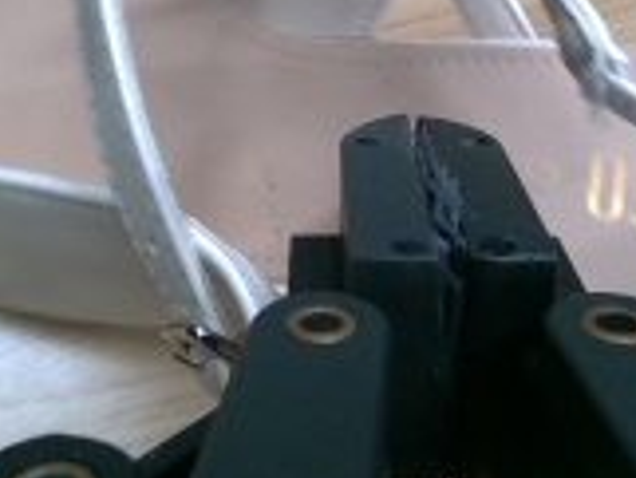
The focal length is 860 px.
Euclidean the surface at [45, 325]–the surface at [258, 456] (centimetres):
9
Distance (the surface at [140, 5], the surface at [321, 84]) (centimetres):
4
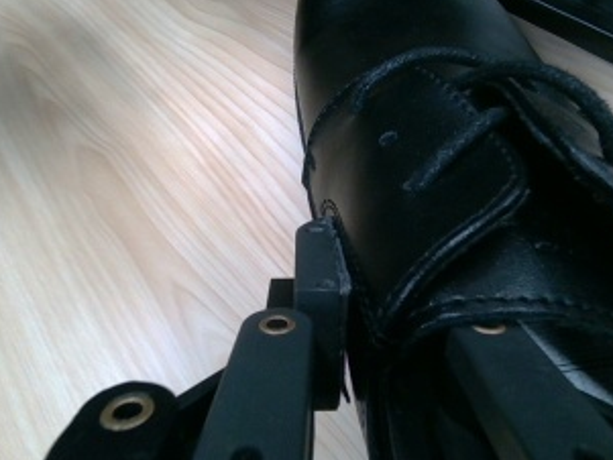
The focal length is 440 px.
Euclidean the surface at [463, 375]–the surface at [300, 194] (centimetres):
16
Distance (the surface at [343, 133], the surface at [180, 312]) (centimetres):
13
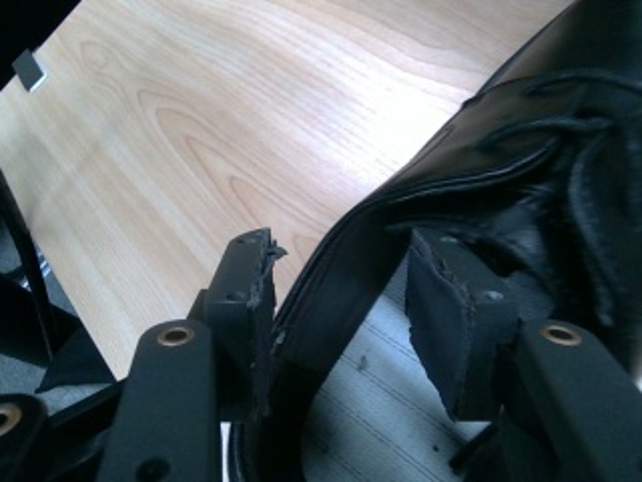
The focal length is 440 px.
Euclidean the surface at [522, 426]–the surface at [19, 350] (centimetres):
49
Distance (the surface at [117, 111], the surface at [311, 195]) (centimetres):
18
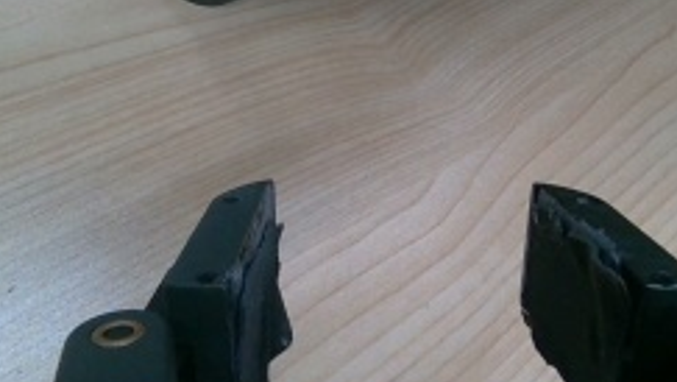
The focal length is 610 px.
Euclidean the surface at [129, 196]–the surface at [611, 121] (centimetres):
18
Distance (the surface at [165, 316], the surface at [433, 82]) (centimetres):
16
